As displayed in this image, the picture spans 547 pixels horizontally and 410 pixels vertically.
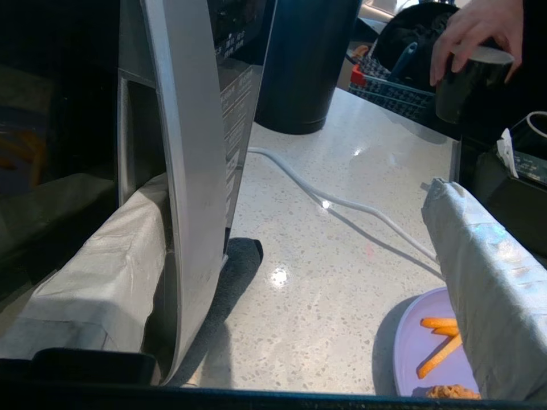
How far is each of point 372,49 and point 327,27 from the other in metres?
0.817

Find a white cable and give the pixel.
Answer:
[355, 206]

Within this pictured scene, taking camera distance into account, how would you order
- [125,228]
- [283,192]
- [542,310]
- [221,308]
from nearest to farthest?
[542,310] < [125,228] < [221,308] < [283,192]

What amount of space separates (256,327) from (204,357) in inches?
2.00

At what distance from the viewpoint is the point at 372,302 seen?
0.366 meters

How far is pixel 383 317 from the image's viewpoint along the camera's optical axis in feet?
1.168

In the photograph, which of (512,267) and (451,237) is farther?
(451,237)

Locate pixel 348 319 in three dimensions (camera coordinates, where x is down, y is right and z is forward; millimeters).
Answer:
(107, 70, 345)

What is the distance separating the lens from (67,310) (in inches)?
2.82

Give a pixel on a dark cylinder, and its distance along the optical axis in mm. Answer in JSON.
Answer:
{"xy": [304, 62], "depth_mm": 479}

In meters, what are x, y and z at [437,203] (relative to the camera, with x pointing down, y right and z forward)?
(-0.001, 0.053, 0.119)

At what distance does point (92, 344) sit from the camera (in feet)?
0.223

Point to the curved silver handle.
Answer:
[188, 171]

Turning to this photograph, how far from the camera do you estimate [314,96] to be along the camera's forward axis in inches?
20.23

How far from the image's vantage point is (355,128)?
1.966ft

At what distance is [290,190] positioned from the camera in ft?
1.502

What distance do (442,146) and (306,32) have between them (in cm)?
31.9

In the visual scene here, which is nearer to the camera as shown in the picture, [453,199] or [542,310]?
[542,310]

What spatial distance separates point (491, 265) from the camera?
0.088 meters

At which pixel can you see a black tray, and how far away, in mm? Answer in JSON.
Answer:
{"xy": [543, 222], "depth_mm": 429}

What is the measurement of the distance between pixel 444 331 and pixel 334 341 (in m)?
0.106
